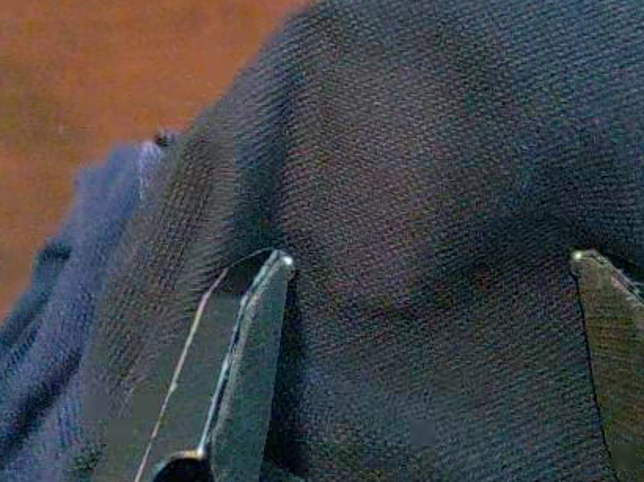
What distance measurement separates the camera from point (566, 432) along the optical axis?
0.094 meters

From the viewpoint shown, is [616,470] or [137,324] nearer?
[616,470]

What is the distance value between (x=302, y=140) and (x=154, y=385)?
1.90 inches

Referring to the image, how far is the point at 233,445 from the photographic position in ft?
0.249

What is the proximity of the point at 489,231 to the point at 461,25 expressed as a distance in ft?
0.106

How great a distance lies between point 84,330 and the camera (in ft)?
0.444

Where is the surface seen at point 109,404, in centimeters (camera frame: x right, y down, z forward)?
(-3.6, 2.8, 11.6)

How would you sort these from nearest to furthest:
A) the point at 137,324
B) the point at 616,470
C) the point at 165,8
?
the point at 616,470 → the point at 137,324 → the point at 165,8

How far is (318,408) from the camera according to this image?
0.339 ft

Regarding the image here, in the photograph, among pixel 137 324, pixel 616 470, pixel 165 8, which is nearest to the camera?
pixel 616 470

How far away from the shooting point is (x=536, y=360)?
0.331 feet

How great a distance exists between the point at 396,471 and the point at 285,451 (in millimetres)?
18

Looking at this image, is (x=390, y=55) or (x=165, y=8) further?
(x=165, y=8)

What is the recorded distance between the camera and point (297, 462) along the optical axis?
102mm

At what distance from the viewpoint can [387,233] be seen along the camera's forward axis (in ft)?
0.340

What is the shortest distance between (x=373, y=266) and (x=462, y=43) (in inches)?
1.50

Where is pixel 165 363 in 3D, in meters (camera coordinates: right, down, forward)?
(-0.018, 0.014, 0.079)

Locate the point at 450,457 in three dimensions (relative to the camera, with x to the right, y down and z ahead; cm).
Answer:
(1.9, 3.2, 9.6)

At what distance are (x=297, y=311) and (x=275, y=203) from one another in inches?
0.73

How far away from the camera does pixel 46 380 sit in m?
0.134

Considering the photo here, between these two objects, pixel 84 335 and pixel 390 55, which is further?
pixel 84 335

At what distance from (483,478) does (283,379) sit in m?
0.035

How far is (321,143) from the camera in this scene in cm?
10.7
